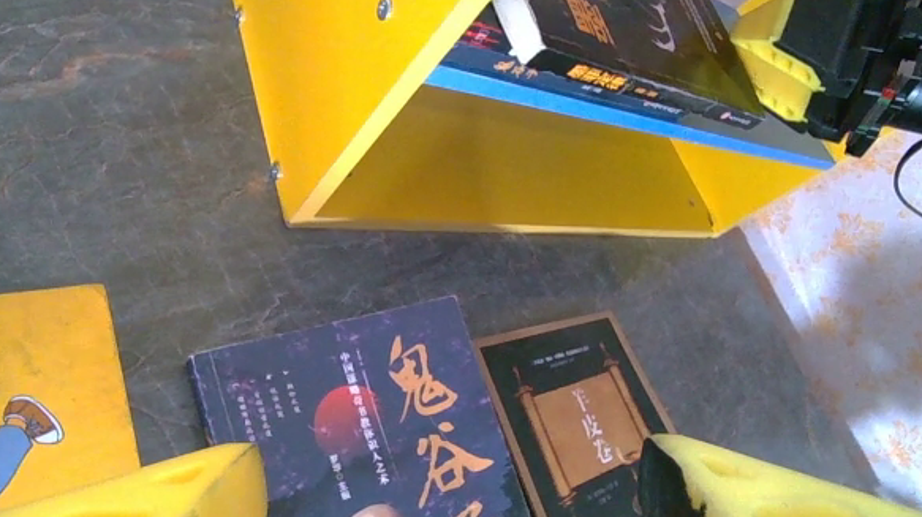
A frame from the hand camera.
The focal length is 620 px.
Input: Is the dark book at 399,516 positioned to the left or right of the gripper in this frame?
(A) right (B) left
Output: B
Input: Estimate how far the yellow book at 40,427 sits to the left or right of the gripper tips.
(A) right 0.157 m (B) left 0.157 m
Output: B
Input: The brown-edged book at 578,408 left of the gripper?
(A) Yes (B) No
Output: B
Input: How far forward until the jaws are level with the yellow book at 40,427?
(A) 0.022 m (B) 0.049 m (C) 0.108 m
Output: C
Input: Give me the range from the camera to the brown-edged book at 578,408.
(A) 0.406 m (B) 0.194 m
Output: A
Input: Tell me whether the jaws would still fall short of the dark book at 399,516 once pushed 0.2 m along their axis.
(A) No (B) Yes
Output: A
